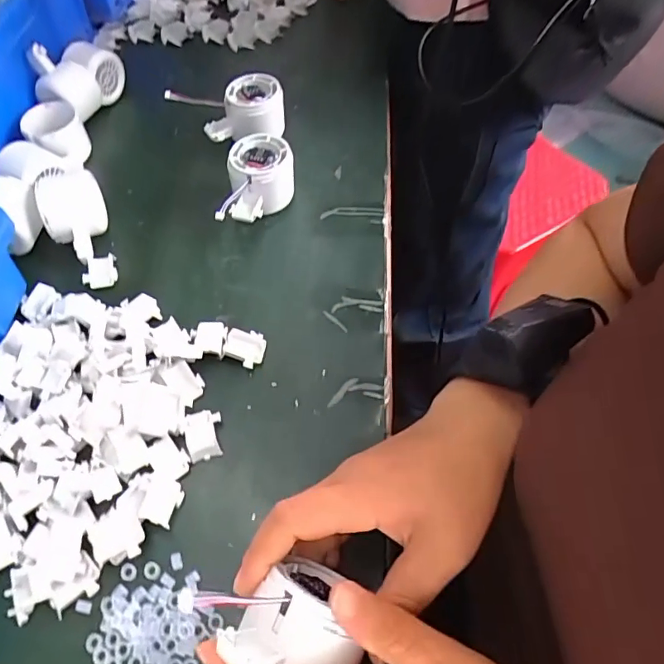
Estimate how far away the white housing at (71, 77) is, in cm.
54.2
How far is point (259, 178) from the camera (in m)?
0.421
